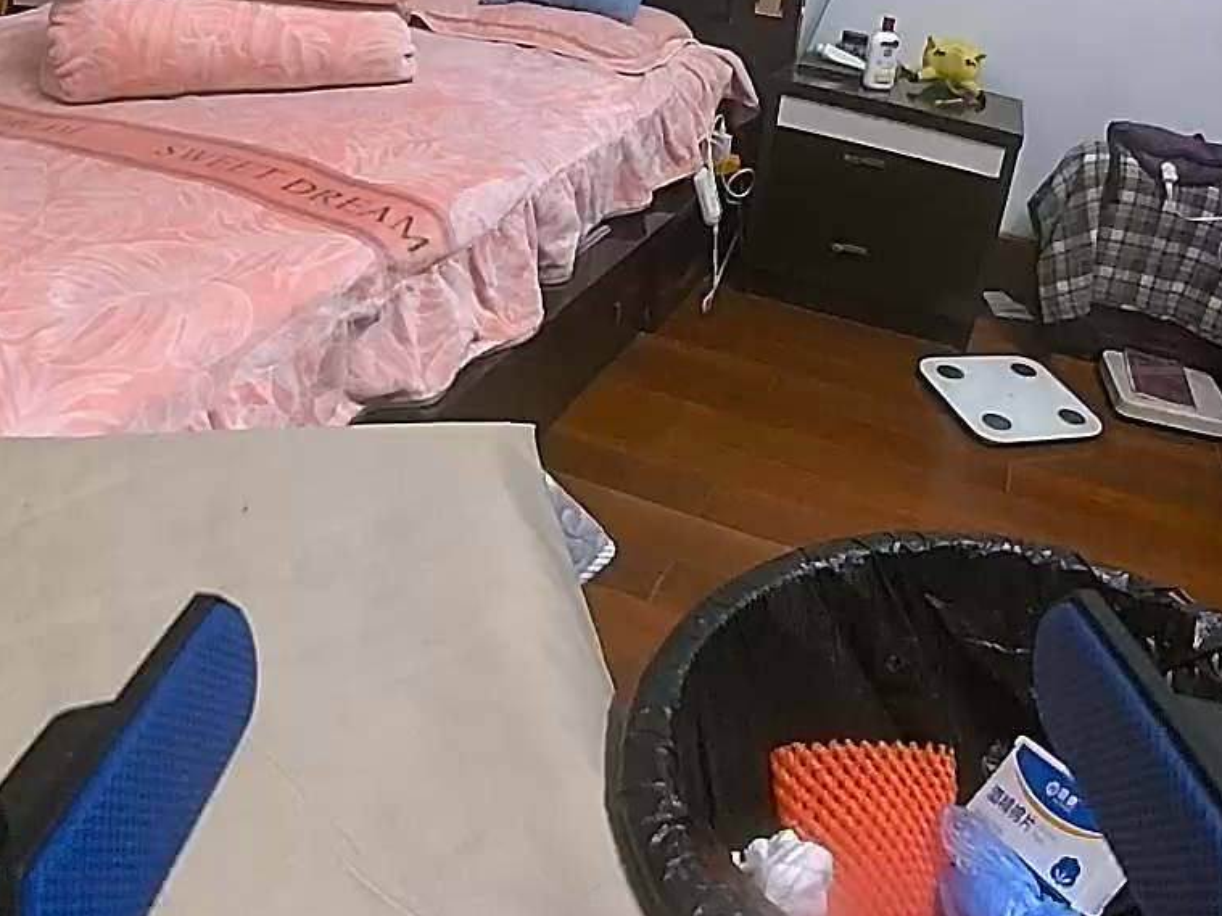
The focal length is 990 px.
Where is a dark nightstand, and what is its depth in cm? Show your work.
Pixel: (883, 187)
Edges: (855, 319), (909, 83)
Span in pixels = √((909 − 855)² + (319 − 83)²) = 242 px
Physical span ≈ 49.1 cm
Distance = focal length × physical span / span in pixels = 990 × 49.1 / 242 = 200.9 cm
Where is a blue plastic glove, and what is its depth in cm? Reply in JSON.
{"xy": [1011, 911], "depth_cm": 39.1}
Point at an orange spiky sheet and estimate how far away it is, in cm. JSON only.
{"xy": [858, 799], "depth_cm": 45.3}
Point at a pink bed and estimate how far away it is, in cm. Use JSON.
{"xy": [78, 219], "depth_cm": 93.8}
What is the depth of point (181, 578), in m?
0.450
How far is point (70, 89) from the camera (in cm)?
129.3
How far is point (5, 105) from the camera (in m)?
1.283
